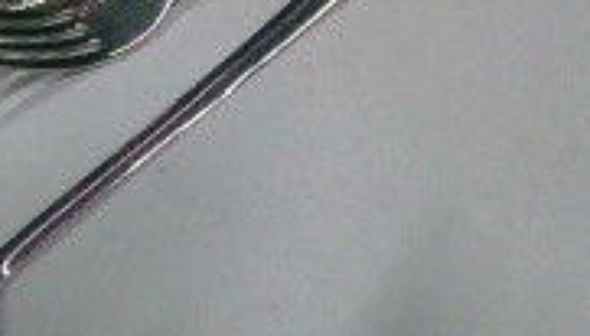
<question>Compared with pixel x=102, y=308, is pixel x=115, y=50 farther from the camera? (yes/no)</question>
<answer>Yes.</answer>
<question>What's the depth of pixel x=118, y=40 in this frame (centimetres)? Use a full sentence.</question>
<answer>Looking through the camera, pixel x=118, y=40 is about 17.2 cm away.</answer>
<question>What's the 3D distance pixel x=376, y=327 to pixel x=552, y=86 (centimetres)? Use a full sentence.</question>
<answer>Pixel x=376, y=327 and pixel x=552, y=86 are 9.3 cm apart.</answer>
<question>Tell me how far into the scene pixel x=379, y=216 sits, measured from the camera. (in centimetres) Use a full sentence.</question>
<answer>From the viewpoint of this photo, pixel x=379, y=216 is 15.9 cm away.</answer>
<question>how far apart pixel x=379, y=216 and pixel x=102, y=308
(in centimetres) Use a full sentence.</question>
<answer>Between pixel x=379, y=216 and pixel x=102, y=308, the distance is 6.3 cm.</answer>
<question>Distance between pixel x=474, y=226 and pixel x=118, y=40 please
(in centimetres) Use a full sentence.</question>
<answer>The distance of pixel x=474, y=226 from pixel x=118, y=40 is about 9.5 cm.</answer>
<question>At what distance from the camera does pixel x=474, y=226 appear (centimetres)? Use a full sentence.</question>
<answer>In this image, the depth of pixel x=474, y=226 is roughly 16.3 cm.</answer>
